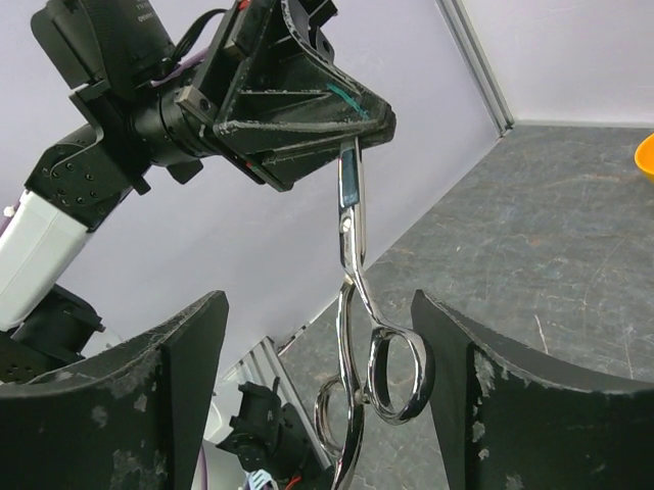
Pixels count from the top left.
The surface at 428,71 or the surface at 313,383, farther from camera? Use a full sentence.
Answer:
Between the surface at 313,383 and the surface at 428,71, the one that lies farther from the camera is the surface at 428,71.
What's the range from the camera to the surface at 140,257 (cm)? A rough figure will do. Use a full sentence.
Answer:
The picture puts the surface at 140,257 at a depth of 72 centimeters.
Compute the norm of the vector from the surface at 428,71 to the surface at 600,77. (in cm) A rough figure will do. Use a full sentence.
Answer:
The surface at 428,71 and the surface at 600,77 are 30 centimeters apart.
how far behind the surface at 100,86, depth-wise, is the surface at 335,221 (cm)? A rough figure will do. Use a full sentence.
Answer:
Relative to the camera, the surface at 335,221 is deeper than the surface at 100,86 by 60 centimeters.
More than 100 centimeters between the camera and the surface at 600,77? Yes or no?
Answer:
No
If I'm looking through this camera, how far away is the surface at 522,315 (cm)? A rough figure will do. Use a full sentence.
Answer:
By my estimate, the surface at 522,315 is 53 centimeters from the camera.
